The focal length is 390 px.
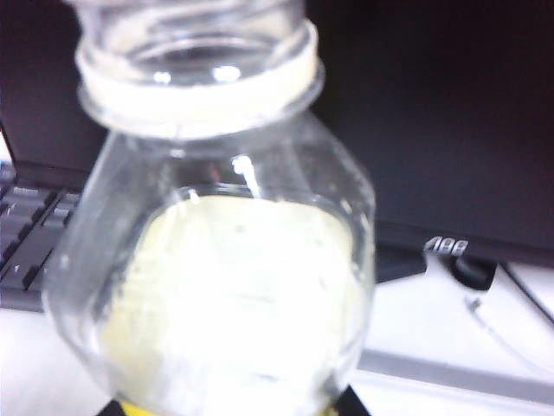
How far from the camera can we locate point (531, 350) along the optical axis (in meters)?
0.293

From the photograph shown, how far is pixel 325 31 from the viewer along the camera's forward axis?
0.165m

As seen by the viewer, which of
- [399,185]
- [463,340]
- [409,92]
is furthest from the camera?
[463,340]

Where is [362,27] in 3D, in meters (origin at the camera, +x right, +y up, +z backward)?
(0.033, 0.073, -0.162)

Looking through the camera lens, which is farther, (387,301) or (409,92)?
(387,301)

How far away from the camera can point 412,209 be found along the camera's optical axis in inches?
8.71

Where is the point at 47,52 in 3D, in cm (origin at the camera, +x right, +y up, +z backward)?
(-11.5, 7.5, -19.3)

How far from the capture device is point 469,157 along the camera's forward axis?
0.636 feet

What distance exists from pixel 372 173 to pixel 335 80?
2.19 inches

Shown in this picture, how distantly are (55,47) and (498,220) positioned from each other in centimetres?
24.4

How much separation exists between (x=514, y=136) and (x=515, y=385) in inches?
7.33

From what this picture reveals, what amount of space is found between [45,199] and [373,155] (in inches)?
10.79

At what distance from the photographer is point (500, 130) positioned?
0.182 metres

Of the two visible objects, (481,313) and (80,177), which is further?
(481,313)

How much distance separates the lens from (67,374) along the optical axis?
24.5 cm

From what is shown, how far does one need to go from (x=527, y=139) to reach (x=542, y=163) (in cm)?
1.7

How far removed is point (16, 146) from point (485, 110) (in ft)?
0.834

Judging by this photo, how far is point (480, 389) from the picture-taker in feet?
0.875

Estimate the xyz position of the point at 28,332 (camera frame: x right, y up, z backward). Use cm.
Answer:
(-16.9, -8.4, -26.3)

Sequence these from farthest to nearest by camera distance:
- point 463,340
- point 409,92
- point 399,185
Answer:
point 463,340
point 399,185
point 409,92

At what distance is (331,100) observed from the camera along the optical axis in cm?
18.5

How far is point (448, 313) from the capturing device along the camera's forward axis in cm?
31.1

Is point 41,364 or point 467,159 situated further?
point 41,364
